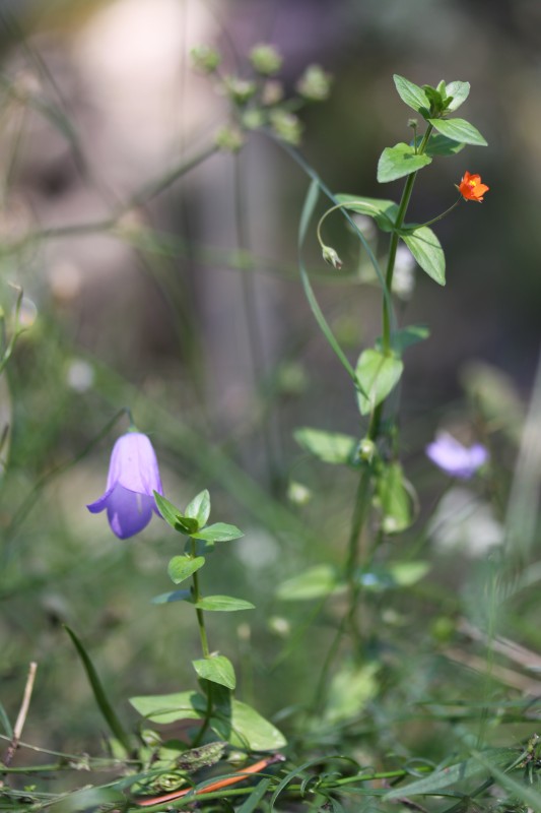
Next: overall length of the purple flower bell shape at (x=130, y=486).
a. 2 cm b. 4 cm
a

How far is the green stem at (x=394, y=246) from me, looking through this camera?
a. 8 cm b. 13 cm c. 39 cm d. 23 cm
d

Please report the distance between the lens and the pointed green leaf at (x=171, y=706).
a. 106 cm b. 23 cm c. 49 cm d. 11 cm
b

